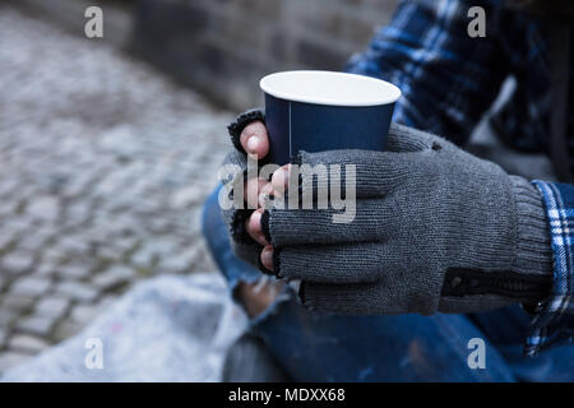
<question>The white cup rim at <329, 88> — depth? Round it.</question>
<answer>55 cm</answer>
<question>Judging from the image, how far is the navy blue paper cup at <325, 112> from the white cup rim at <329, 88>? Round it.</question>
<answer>6 cm</answer>
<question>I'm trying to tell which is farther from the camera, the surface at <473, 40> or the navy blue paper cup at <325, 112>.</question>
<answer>the surface at <473, 40></answer>
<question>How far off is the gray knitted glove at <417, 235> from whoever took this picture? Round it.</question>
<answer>51 cm</answer>
